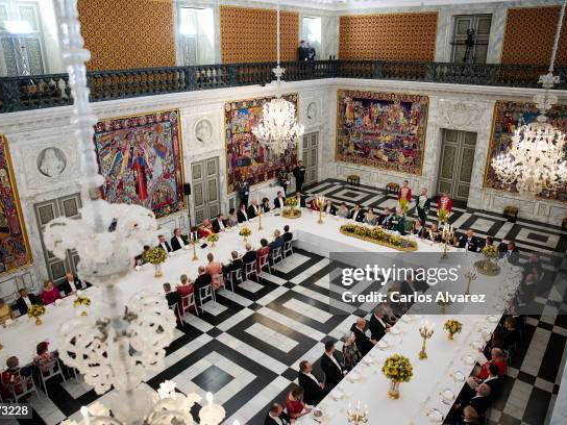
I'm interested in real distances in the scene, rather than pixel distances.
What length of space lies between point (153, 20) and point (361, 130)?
369 inches

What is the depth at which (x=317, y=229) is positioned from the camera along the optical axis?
12.6 metres

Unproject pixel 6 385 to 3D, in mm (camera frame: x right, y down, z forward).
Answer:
(-4353, 2730, 6996)

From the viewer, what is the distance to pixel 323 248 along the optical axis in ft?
41.0

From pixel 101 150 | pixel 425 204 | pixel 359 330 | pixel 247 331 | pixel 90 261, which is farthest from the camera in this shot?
pixel 425 204

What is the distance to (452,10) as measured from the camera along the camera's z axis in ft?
52.1

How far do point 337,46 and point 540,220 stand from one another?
405 inches

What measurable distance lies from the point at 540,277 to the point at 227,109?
9.89 metres

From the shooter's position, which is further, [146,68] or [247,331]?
[146,68]

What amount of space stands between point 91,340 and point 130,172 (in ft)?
32.9

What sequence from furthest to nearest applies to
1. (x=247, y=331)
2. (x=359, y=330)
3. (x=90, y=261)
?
(x=247, y=331) → (x=359, y=330) → (x=90, y=261)

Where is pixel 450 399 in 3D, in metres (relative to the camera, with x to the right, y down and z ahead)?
(2.35, 2.63, 6.41)

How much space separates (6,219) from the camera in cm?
985

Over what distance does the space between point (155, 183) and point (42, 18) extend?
4.89 metres

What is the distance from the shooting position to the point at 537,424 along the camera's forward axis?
24.1ft

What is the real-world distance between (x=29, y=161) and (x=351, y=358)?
8053mm

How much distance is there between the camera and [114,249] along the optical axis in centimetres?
260

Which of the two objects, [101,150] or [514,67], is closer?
[101,150]

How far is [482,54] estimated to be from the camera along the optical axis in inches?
621

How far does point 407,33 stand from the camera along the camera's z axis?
56.0ft

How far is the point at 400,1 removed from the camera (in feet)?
55.2

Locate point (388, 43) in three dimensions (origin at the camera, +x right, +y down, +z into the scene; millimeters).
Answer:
(4066, -6584, 17673)

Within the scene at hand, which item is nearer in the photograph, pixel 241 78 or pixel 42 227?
pixel 42 227
